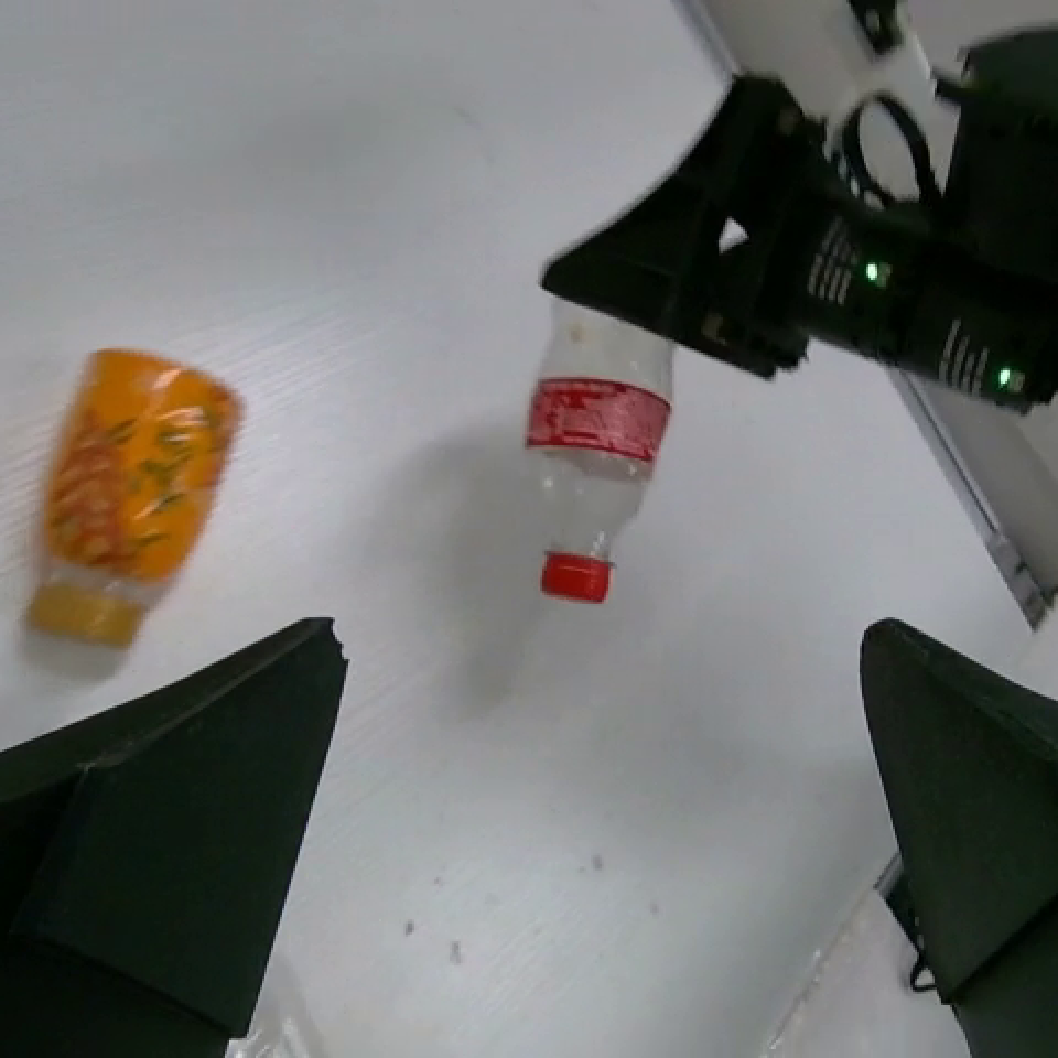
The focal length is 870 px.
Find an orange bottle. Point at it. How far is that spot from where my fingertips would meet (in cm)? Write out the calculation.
Where the fingertips would meet: pixel (598, 635), depth ~ 14.9 cm
Orange bottle: pixel (131, 490), depth ~ 33.3 cm
Ahead = object depth - fingertip depth = 33.3 - 14.9 = 18.4 cm
Right of the fingertips ~ -18.9 cm
Down from the fingertips ~ -3.6 cm
Straight-line distance = sqrt(ahead**2 + right**2 + down**2) = sqrt(18.4**2 + (-18.9)**2 + (-3.6)**2) = 26.6 cm
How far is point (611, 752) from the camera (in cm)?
49.5
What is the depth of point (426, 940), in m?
0.412
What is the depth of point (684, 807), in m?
0.515
